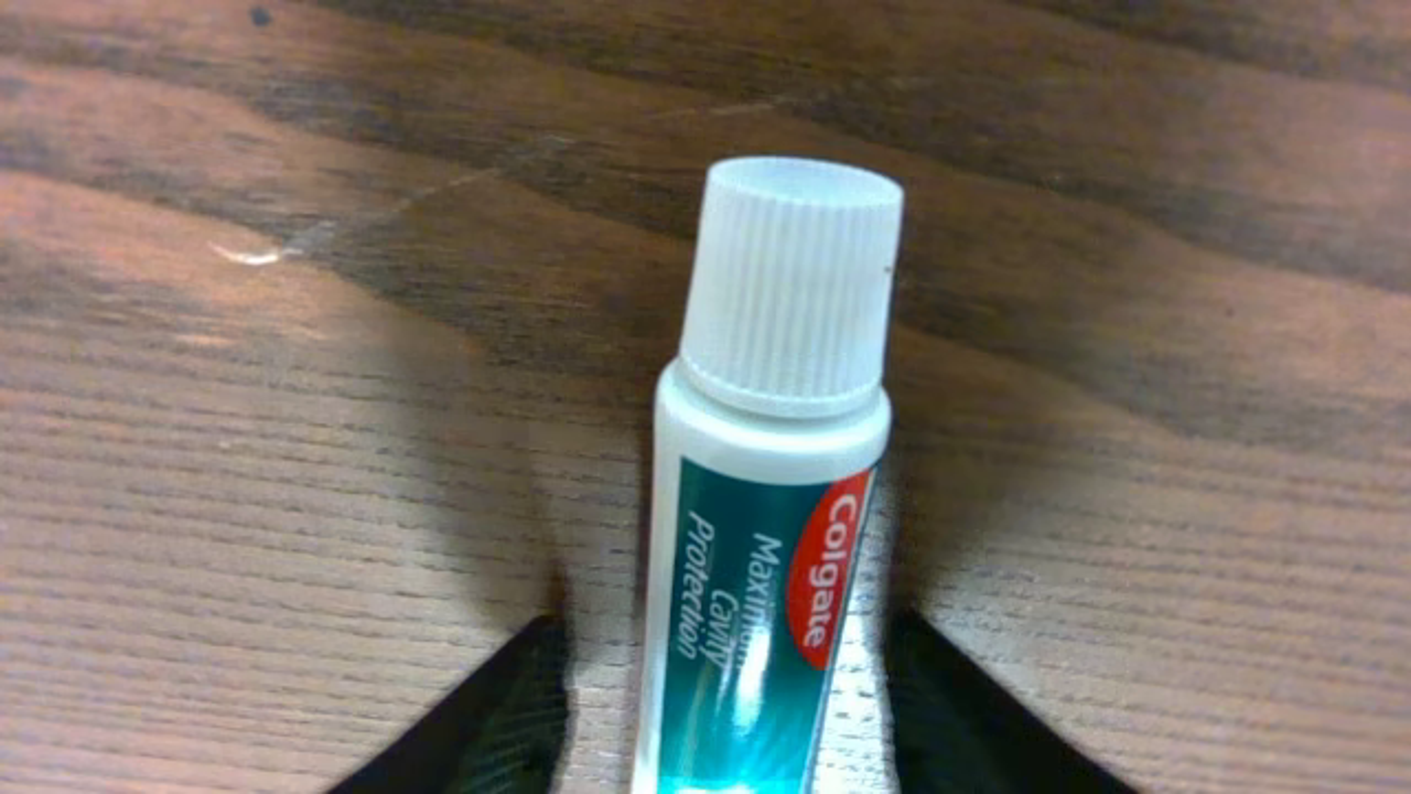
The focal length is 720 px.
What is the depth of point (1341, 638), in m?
0.09
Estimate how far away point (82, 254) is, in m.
0.08
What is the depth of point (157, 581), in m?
0.10
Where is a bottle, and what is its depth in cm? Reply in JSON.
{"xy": [772, 398], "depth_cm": 5.8}
